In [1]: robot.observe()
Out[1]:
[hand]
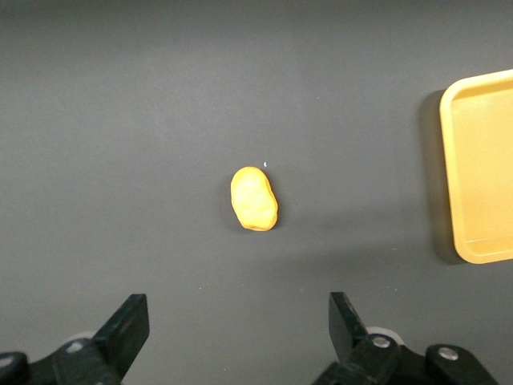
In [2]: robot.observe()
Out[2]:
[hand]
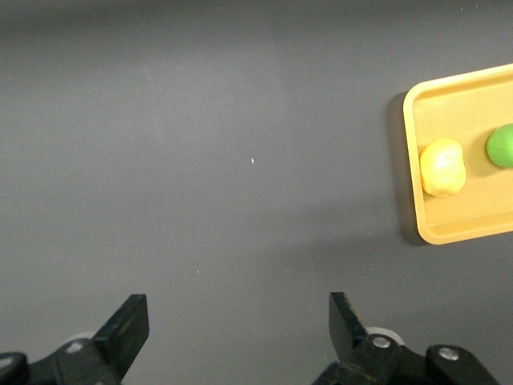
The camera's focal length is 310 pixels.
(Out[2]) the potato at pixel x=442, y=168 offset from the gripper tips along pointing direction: 31.6 cm
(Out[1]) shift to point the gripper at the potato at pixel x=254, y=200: 0.4 cm to the right, 3.4 cm up
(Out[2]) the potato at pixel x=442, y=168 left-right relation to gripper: right
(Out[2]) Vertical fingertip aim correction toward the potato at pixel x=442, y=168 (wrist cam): up
